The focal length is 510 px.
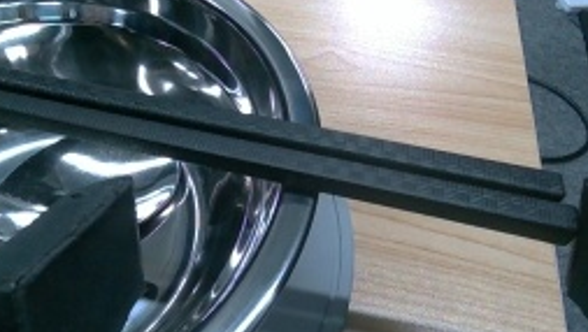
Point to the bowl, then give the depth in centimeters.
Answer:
(52, 159), 13.0 centimeters

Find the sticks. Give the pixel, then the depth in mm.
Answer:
[201,140], 91 mm

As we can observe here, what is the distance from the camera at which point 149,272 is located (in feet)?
0.43

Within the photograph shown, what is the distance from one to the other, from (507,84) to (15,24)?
6.63 inches

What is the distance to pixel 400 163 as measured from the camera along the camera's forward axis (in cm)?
8.6

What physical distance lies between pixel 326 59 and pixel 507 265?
0.328 feet

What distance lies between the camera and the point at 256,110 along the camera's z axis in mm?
123

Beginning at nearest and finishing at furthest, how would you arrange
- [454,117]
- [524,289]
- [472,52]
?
[524,289], [454,117], [472,52]

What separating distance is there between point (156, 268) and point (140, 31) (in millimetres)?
67

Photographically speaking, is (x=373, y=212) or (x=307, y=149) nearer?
(x=307, y=149)

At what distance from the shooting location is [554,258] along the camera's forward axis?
0.15 metres

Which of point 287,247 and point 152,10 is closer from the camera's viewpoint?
point 287,247

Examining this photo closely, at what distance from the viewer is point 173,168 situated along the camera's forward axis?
0.14m

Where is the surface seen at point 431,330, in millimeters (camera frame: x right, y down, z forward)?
(36, 44, 132)

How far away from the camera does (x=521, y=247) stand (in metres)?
0.15

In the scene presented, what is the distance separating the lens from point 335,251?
0.14 m

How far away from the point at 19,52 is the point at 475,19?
0.17 m

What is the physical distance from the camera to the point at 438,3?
0.729ft

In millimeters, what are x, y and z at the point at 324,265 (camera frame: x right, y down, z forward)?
(8, 27, 137)
